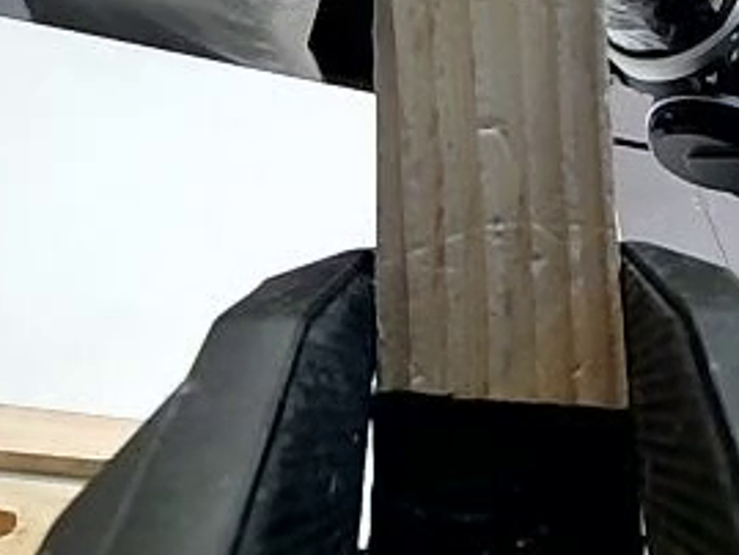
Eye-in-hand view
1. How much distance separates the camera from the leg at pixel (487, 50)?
9.5 cm
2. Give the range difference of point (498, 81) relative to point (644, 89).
-29.5 cm
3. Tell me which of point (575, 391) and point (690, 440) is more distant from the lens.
point (575, 391)
